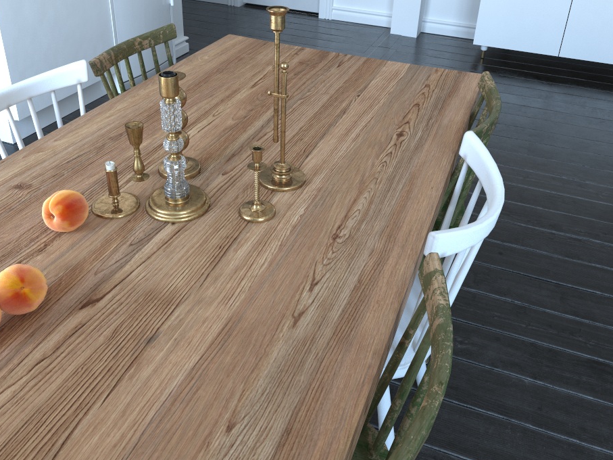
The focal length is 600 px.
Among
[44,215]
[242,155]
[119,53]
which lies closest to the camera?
[44,215]

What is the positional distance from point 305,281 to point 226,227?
0.77ft

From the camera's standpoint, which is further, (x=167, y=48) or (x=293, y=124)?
(x=167, y=48)

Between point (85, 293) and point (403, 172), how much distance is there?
78 centimetres

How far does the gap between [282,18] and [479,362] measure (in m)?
1.28

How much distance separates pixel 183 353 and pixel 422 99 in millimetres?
1209

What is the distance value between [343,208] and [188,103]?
0.71m

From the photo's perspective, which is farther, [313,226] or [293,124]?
[293,124]

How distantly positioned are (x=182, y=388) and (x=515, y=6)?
3982 millimetres

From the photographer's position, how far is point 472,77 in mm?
2030

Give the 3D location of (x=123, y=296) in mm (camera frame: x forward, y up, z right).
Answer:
(1070, -116, -323)

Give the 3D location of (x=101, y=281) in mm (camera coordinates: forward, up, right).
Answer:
(1100, -92, -372)

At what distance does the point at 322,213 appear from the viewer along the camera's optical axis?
1.31 meters

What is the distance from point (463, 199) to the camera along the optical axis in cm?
170

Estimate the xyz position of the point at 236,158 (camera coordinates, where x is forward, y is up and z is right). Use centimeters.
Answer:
(150, 18, -18)

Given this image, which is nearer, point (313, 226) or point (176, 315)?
point (176, 315)

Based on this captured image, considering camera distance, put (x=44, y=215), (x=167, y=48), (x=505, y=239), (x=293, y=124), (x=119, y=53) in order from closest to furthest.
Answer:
(x=44, y=215) < (x=293, y=124) < (x=119, y=53) < (x=167, y=48) < (x=505, y=239)

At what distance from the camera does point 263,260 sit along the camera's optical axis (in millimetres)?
1167

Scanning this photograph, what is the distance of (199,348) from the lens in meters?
0.98

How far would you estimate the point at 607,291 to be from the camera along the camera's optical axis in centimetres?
225

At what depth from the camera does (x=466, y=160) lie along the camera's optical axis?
1380 mm

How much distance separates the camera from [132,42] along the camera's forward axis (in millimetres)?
1940

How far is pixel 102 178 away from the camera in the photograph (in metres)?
1.39
